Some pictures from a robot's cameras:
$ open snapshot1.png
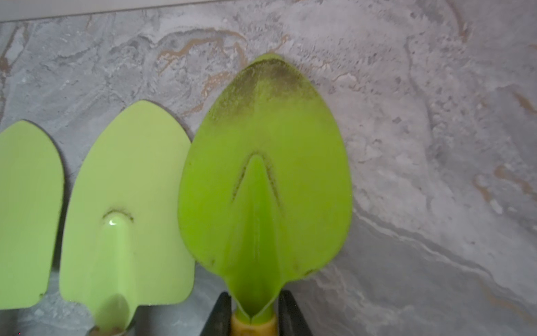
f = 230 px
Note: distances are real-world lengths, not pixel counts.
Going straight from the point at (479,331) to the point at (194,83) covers 17 centimeters.
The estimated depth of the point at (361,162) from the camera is 11 centimeters.
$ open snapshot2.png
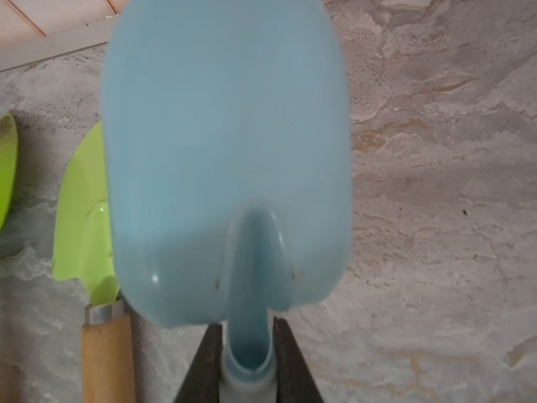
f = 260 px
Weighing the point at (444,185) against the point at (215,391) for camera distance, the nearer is the point at (215,391).
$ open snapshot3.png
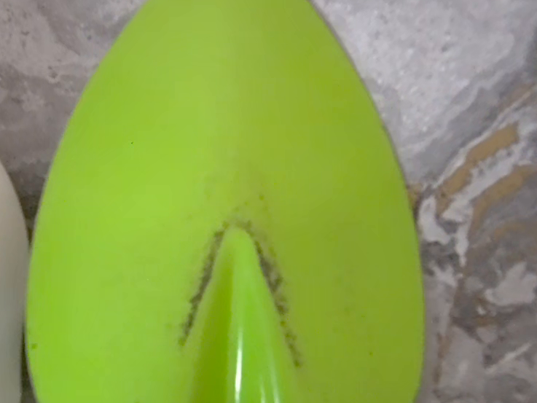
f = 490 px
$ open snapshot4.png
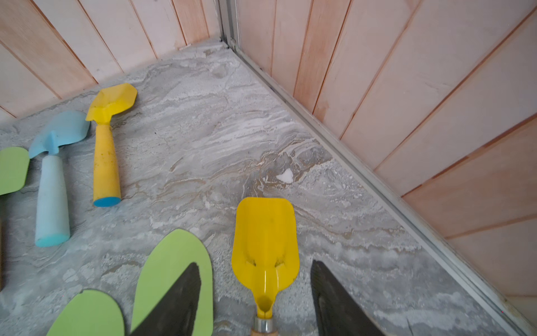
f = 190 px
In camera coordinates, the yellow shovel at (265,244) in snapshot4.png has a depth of 18 centimeters.
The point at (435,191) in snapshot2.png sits 15 centimeters from the camera.
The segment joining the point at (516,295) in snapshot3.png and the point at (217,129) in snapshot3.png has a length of 6 centimeters.
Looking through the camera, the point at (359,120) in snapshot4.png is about 27 centimeters away.
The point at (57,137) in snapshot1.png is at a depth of 13 centimeters.
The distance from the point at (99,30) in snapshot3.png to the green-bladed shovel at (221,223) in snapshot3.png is 7 centimeters.
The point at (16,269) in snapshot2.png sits 15 centimeters from the camera.
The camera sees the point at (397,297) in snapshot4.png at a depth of 18 centimeters.
